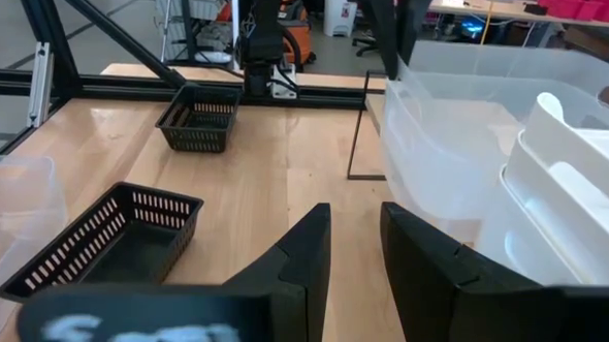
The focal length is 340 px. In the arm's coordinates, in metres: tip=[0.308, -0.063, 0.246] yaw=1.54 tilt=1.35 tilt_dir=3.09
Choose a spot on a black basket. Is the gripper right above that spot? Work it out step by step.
Black basket: pixel (122, 244)
Spot straight below the gripper: below the image
Offset right in the image ≈ -0.225 m
Offset up in the image ≈ 0.190 m
Image right, in the arm's axes = (cos(yaw), sin(yaw)) = (cos(1.54), sin(1.54)) = (0.031, 1.000)
Image up, in the arm's axes = (-sin(yaw), cos(yaw)) = (-1.000, 0.031)
Move = offset right · image right + offset up · image up = -0.225 · (0.031, 1.000) + 0.190 · (-1.000, 0.031) = (-0.197, -0.219) m
Goal = tip + move = (0.308, -0.063) + (-0.197, -0.219) = (0.111, -0.282) m
Length of the move = √((-0.197)² + (-0.219)²) = 0.295 m
Lined up (within 0.02 m)? 0.295 ≥ 0.02, so no
